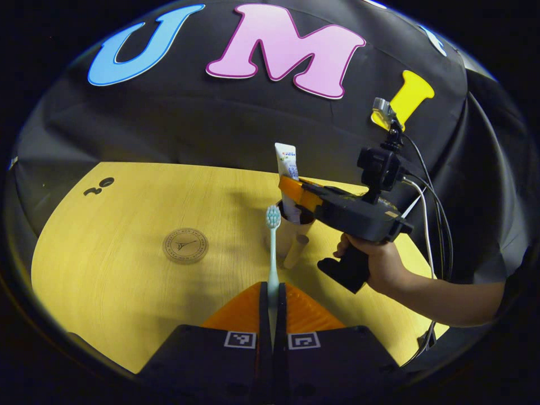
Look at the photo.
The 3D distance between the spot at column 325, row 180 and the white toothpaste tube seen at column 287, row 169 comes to 41.0 centimetres.
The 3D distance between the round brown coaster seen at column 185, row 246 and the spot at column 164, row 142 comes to 35.3 centimetres.
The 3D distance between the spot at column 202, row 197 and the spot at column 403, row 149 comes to 72.3 centimetres.
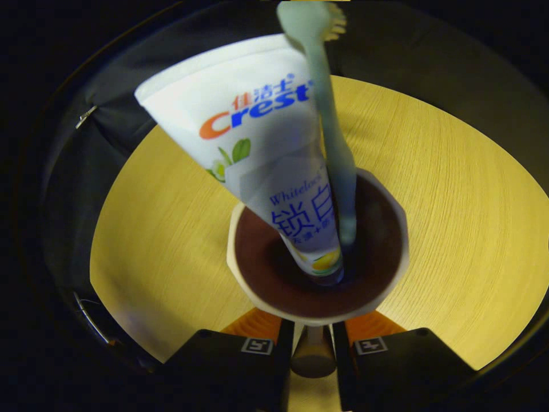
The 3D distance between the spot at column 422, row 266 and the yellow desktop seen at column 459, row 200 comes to 11.1 centimetres.
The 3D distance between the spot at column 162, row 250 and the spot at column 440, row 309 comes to 36.2 centimetres.
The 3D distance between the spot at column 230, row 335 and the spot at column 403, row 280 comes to 16.6 centimetres.
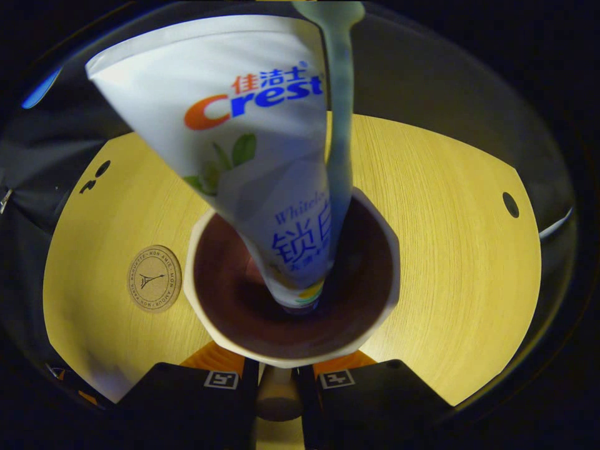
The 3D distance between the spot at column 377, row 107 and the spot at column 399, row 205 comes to 18.2 centimetres.
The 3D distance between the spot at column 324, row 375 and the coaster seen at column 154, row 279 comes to 21.7 centimetres.
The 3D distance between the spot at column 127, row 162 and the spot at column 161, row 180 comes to 15.6 centimetres.
